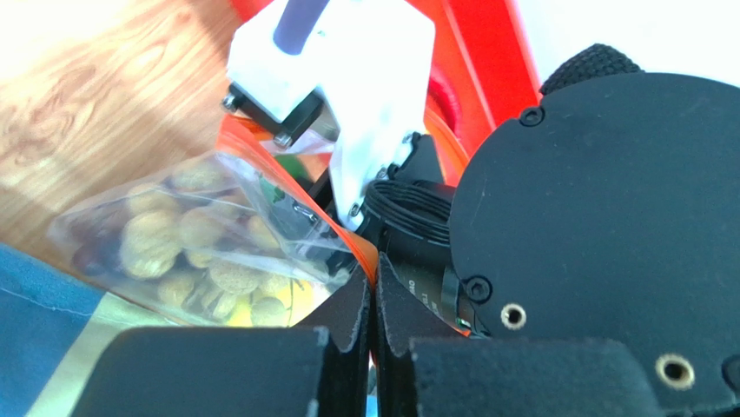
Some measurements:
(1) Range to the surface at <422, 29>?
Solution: 131 millimeters
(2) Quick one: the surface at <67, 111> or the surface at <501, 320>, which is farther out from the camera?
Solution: The surface at <67, 111>
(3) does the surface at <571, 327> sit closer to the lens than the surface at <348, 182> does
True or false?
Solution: True
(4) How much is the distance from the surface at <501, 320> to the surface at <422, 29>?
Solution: 99 millimeters
